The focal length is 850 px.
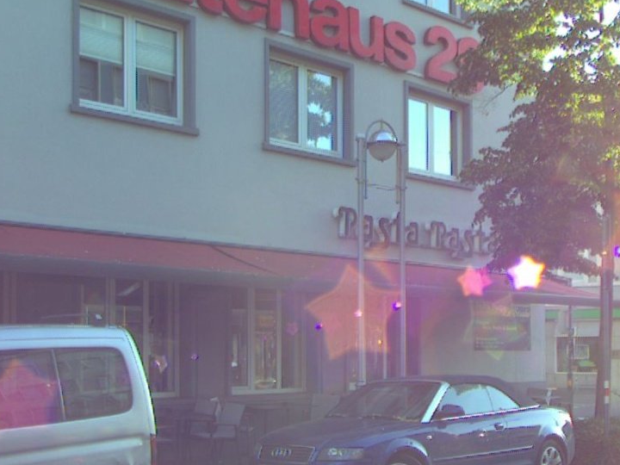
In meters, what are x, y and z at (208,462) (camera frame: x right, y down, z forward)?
(-1.36, 2.95, 11.01)

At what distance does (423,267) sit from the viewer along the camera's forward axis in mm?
15193

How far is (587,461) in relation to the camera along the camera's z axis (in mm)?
11454

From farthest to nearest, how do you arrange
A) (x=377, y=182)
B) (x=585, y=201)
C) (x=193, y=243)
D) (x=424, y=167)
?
(x=424, y=167)
(x=377, y=182)
(x=585, y=201)
(x=193, y=243)

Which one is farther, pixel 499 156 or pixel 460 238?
pixel 460 238

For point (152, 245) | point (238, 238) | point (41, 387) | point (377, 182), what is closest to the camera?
point (41, 387)

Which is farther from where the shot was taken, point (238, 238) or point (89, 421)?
point (238, 238)

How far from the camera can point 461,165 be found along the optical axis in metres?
14.4

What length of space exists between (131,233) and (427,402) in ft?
15.7

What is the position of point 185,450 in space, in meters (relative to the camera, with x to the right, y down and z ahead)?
(-1.79, 3.00, 11.81)

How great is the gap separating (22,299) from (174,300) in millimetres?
2484

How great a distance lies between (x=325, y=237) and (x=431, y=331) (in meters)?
3.21

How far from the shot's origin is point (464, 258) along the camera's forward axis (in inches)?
673

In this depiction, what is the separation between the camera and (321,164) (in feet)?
47.7

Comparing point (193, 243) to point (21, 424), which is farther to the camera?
point (193, 243)

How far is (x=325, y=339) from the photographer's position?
14.2 meters

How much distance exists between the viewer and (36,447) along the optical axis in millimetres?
5723

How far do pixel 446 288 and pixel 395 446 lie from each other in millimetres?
5111

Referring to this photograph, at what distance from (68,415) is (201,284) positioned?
21.3 feet

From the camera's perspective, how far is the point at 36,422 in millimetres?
5745

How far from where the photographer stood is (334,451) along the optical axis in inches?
317

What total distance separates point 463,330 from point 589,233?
134 inches

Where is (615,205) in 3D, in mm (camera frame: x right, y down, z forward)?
(4989, -388, 14675)
